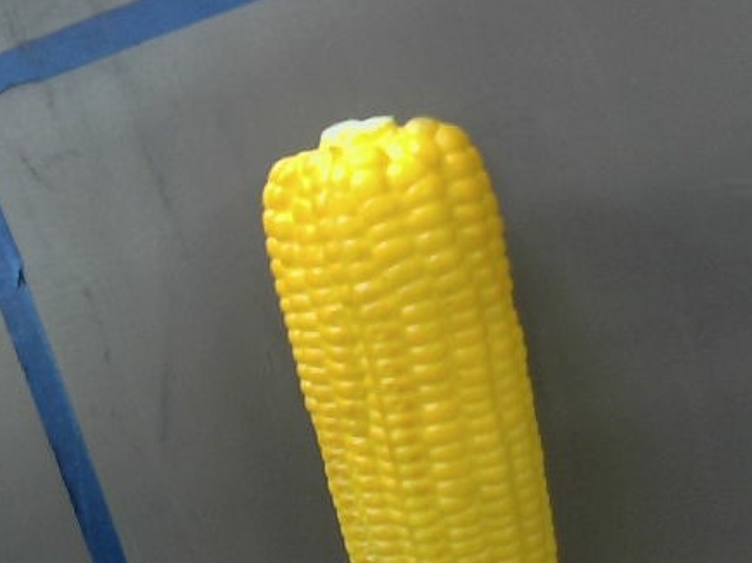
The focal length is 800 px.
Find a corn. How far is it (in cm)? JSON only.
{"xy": [381, 216], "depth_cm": 15.9}
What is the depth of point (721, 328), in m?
0.196
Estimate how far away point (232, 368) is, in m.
0.215
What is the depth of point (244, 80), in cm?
20.0
